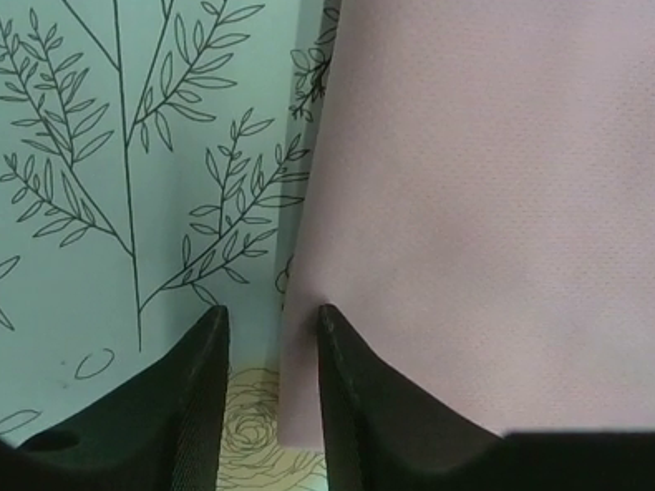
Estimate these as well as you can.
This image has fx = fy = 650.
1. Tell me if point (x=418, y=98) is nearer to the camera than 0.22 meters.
Yes.
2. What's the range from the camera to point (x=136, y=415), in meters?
0.083
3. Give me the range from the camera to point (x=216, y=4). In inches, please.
4.9
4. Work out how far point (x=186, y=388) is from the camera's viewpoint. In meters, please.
0.094
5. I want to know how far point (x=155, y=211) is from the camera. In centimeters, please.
13.8
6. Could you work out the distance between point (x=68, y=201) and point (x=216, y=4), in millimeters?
51
